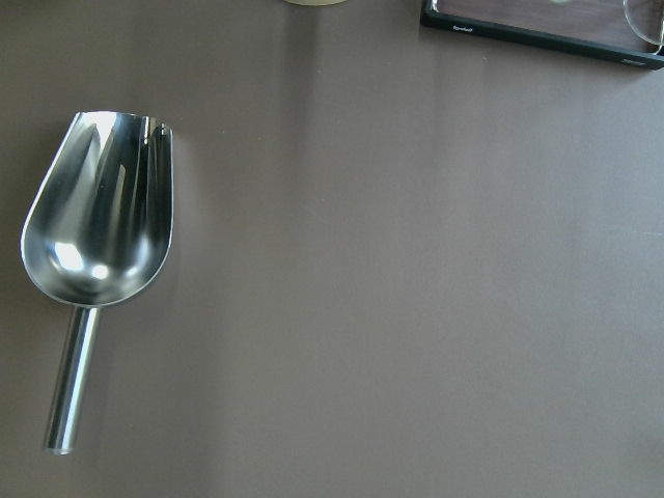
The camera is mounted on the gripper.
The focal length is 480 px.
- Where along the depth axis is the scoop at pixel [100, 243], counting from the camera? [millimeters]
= 349
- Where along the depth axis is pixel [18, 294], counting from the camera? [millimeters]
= 360
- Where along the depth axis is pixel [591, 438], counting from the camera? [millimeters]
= 393
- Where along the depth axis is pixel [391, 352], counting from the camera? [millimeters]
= 380
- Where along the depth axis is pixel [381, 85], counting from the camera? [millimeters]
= 383
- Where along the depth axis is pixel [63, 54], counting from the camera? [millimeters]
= 364
